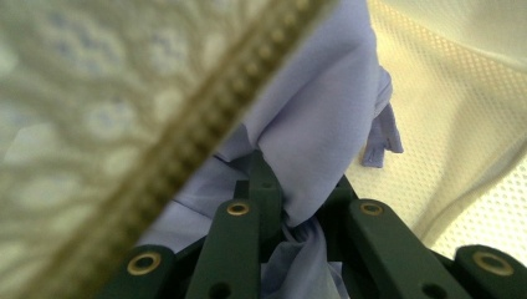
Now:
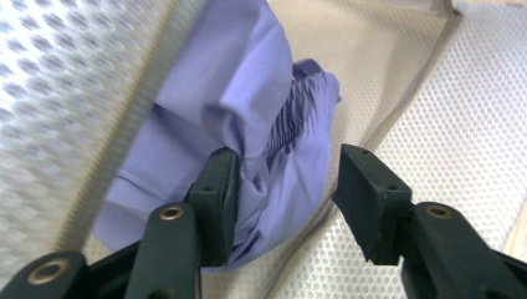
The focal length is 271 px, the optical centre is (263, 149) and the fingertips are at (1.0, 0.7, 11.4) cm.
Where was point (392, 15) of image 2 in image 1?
[465, 63]
